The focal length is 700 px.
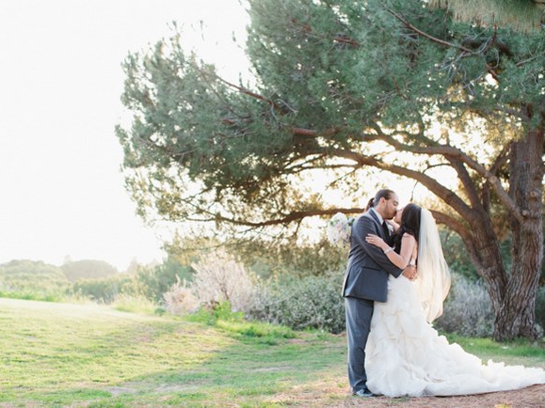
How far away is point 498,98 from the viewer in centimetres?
1007

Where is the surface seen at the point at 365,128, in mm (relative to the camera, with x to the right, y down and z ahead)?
(1597, -1298, 11968)

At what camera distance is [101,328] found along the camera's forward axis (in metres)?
12.9

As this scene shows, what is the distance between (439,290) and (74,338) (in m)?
6.92

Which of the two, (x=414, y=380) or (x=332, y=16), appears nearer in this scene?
(x=414, y=380)

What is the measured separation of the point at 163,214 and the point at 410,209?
7830mm

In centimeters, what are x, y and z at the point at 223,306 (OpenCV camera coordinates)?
(-121, 256, 1729)

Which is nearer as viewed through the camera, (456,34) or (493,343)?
(456,34)

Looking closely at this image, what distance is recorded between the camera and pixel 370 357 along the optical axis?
694 cm

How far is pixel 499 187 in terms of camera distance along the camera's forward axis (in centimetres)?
1294

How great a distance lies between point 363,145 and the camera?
1381cm

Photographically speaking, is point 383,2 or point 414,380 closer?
point 414,380

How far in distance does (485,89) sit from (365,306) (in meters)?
4.64

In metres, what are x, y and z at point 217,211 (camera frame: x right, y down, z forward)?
(-1.11, 0.16, 14.13)

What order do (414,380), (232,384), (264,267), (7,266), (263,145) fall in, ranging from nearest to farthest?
(414,380)
(232,384)
(263,145)
(264,267)
(7,266)

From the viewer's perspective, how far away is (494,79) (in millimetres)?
10890

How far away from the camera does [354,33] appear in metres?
11.3

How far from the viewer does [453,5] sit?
605 cm

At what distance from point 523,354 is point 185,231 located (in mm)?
6894

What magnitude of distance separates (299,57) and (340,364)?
17.1ft

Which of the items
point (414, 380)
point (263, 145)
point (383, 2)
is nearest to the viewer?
point (414, 380)

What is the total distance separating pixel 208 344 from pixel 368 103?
565 cm

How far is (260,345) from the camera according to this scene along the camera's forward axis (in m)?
14.0
